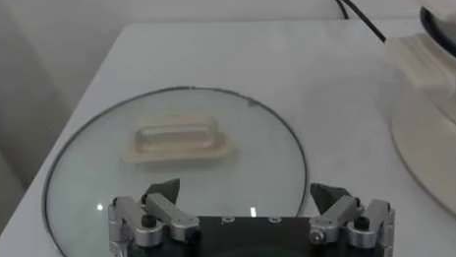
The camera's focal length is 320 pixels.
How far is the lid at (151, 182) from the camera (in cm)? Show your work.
Real span ≈ 27.9 cm
Endpoints: (46, 226), (288, 126)
Span in pixels = √((288 - 46)² + (226 - 126)²) = 262 px
Distance = focal length · real span / span in pixels = 320 · 27.9 / 262 = 34.1 cm
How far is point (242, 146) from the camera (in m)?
0.379
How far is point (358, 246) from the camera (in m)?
0.145
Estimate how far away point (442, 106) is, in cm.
28.6
